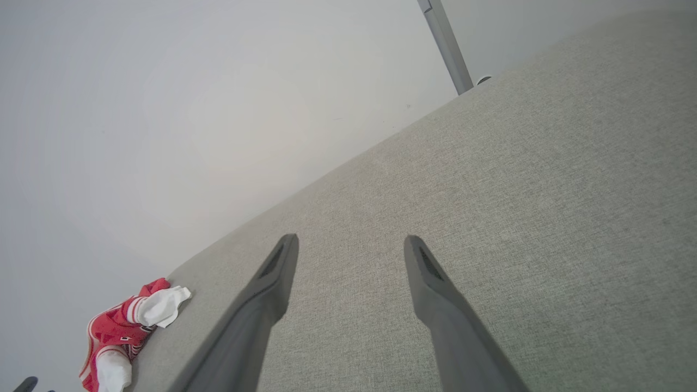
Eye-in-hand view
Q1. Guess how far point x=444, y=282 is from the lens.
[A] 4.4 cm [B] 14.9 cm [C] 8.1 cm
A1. [C]

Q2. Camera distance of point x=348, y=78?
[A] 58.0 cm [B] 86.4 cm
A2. [A]

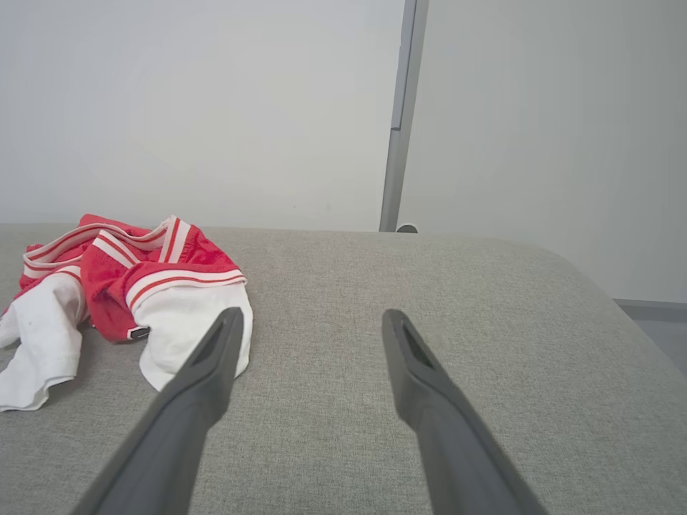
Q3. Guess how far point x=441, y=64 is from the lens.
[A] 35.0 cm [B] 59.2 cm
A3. [B]

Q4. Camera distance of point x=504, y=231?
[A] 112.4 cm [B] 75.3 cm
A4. [B]

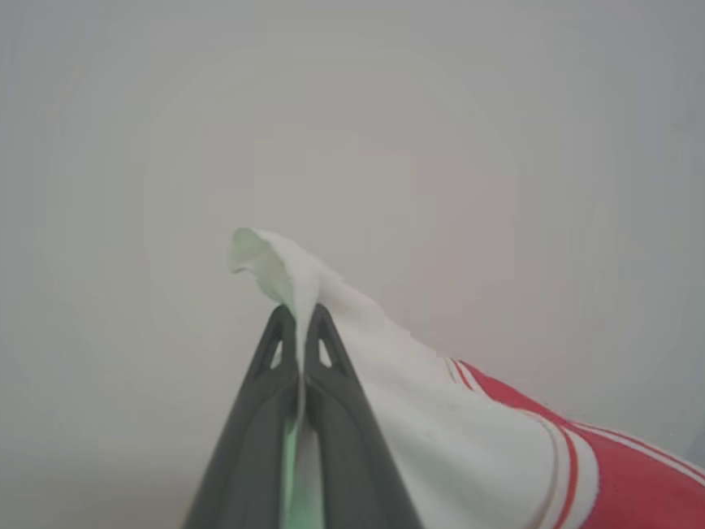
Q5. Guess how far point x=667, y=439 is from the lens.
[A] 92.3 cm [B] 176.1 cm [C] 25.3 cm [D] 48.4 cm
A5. [D]

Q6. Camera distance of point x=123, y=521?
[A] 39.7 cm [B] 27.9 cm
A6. [B]

